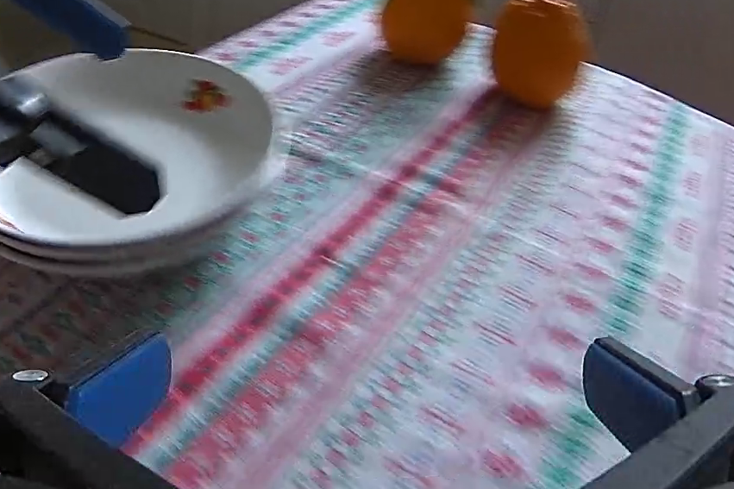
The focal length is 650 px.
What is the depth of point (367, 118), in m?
0.444
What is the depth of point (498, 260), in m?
0.346
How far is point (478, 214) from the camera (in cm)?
37.6
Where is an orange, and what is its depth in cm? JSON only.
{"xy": [542, 44], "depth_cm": 45.5}
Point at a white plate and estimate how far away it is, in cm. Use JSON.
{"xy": [187, 115], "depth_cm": 37.9}
